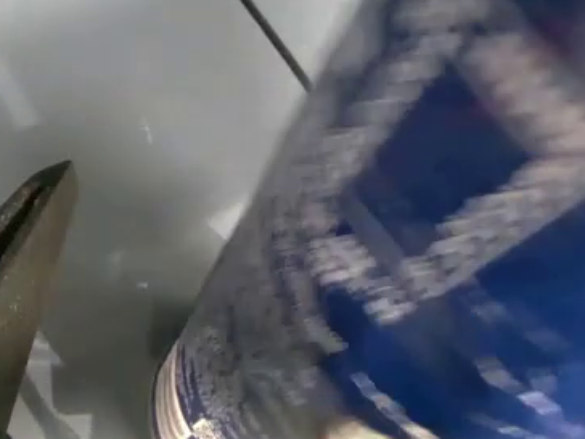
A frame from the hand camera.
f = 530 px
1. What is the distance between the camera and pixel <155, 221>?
19.7 centimeters
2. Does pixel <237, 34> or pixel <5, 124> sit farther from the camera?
Pixel <237, 34>
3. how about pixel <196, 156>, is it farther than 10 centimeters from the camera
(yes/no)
Yes
